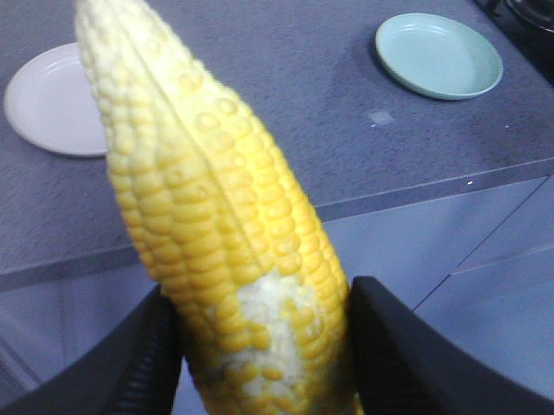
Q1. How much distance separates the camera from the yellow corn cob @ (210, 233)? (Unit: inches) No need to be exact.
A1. 4 in

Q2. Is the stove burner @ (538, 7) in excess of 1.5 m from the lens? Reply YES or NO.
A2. NO

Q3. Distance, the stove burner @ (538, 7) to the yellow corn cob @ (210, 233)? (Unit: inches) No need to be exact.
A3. 37 in

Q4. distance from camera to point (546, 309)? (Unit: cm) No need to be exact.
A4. 159 cm

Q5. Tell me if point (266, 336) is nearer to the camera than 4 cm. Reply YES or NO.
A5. NO

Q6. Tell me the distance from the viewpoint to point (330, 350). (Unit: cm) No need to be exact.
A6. 8 cm

